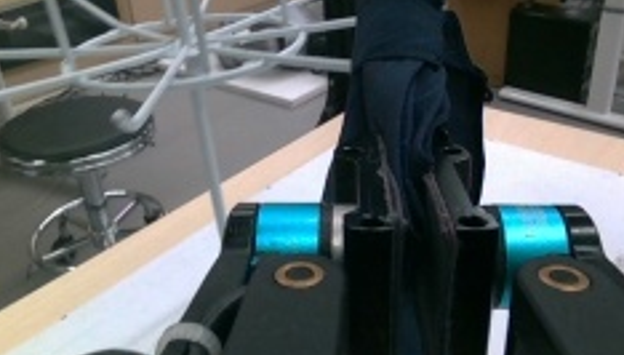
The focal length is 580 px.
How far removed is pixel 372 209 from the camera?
86 mm

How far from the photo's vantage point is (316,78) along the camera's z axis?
238.9 cm

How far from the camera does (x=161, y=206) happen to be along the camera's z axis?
1.658 metres

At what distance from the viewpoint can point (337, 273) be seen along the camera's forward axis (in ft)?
0.234

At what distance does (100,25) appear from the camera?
8.767 feet

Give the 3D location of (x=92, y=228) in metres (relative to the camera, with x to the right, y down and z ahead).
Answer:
(-0.527, 0.120, 1.425)

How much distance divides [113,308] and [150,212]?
4.105 ft

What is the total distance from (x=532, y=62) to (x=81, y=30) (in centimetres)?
194.0

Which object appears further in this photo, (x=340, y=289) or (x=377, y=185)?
(x=377, y=185)

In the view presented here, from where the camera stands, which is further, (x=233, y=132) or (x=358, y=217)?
(x=233, y=132)

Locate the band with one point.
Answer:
(414, 38)

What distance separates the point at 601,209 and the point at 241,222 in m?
0.453

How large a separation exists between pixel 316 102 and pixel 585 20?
1.031m

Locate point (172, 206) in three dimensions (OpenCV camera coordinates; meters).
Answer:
(-0.407, 0.084, 1.725)

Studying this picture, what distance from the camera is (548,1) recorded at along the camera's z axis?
2337 mm

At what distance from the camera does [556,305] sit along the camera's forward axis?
6.5 cm

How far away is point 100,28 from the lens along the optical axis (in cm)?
267.5
